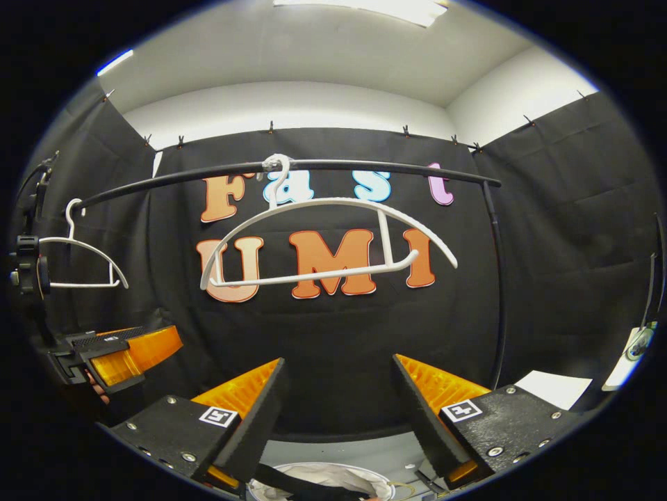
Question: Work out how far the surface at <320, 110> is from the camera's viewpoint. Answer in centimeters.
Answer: The camera is 189.9 cm from the surface at <320, 110>.

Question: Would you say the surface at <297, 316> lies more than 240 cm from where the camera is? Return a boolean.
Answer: False

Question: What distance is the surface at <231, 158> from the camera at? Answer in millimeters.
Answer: Looks like 1180 mm.

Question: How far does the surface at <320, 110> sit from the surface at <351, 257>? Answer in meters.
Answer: 1.892 m

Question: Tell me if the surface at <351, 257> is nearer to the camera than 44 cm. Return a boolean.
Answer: False

